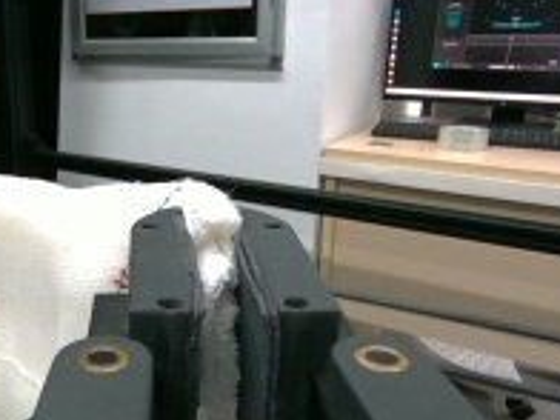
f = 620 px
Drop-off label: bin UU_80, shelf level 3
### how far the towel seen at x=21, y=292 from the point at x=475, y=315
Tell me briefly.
Approximately 4.6 ft.

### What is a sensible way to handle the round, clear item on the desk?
Grip it gently by its sides

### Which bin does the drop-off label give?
Bin UU_80

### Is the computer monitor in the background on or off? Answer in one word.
On

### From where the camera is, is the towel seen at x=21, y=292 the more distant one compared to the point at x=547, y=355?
no

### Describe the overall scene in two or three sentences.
A dark two-jawed gripper is pinching a piece of white fabric in the foreground. A black bar crosses the view behind it. In the background there is a pale wall with a framed panel and a light wooden desk holding a monitor and keyboard.

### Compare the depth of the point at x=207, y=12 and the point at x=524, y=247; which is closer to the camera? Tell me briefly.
The point at x=524, y=247, it seems.

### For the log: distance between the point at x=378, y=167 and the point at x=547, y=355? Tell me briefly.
Roughly 1.7 ft.

